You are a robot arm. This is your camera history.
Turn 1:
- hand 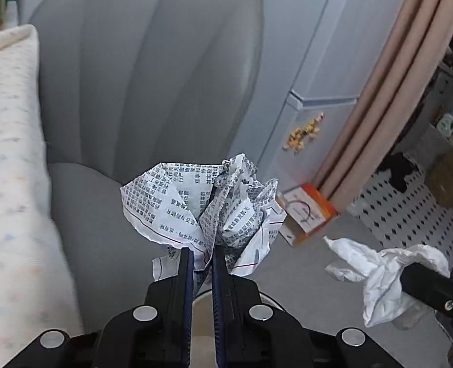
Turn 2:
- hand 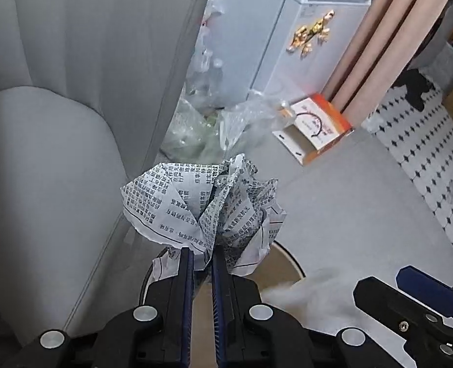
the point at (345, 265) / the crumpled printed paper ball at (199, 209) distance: 955 millimeters
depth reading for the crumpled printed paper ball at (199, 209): 122 millimeters
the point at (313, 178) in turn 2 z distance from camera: 1086 millimeters
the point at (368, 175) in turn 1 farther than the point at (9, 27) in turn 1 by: 831 millimeters
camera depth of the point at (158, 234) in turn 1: 123 millimeters
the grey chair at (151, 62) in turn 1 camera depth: 497 millimeters
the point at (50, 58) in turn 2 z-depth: 407 millimeters
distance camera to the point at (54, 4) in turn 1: 435 millimeters
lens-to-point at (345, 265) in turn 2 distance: 940 millimeters
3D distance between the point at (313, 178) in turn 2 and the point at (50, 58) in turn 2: 939 millimeters
